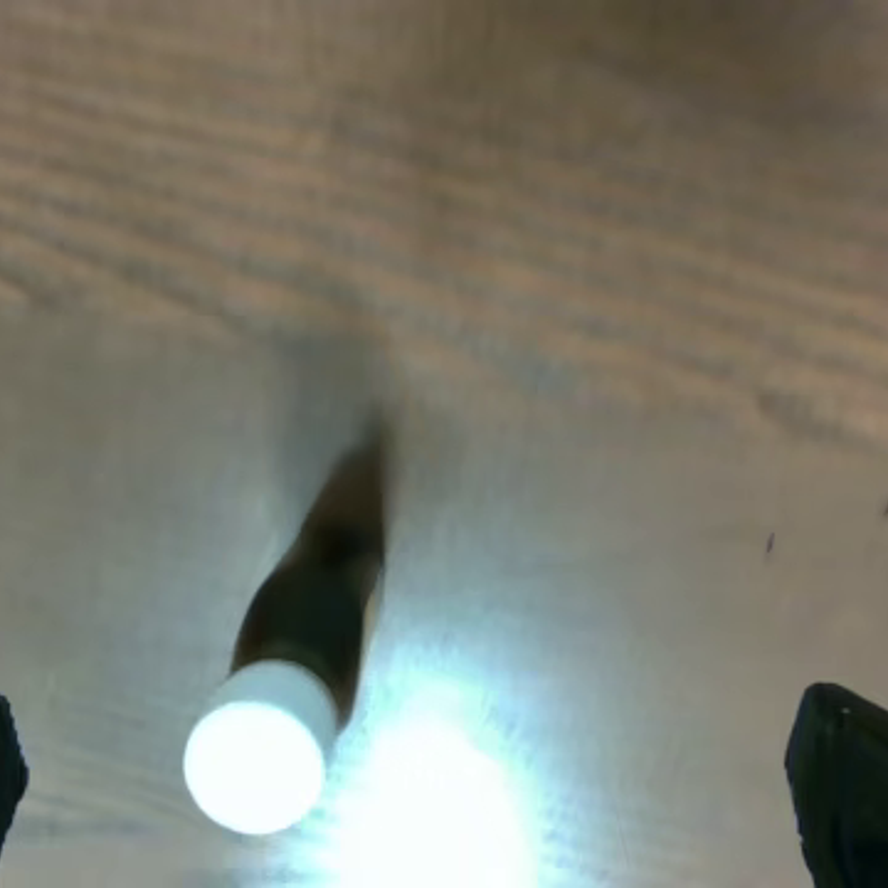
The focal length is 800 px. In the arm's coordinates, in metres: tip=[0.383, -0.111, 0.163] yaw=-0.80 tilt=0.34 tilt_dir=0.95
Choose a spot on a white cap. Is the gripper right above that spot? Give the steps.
White cap: at (262, 738)
Where the gripper would land: (415, 483)
Gap right in the image: about -0.028 m
Gap up in the image: about -0.036 m
Image right, in the arm's axes = (cos(yaw), sin(yaw)) = (cos(-0.80), sin(-0.80)) = (0.697, -0.717)
Image up, in the arm's axes = (-sin(yaw), cos(yaw)) = (0.717, 0.697)
Move = gap right * image right + gap up * image up = -0.028 * (0.697, -0.717) + (-0.036) * (0.717, 0.697) = (-0.045, -0.005) m
New position = tip + move = (0.383, -0.111) + (-0.045, -0.005) = (0.338, -0.116) m
Length of the move = sqrt((-0.045)^2 + (-0.005)^2) = 0.045 m
Lined up (within 0.02 m)? 0.045 >= 0.02, so no
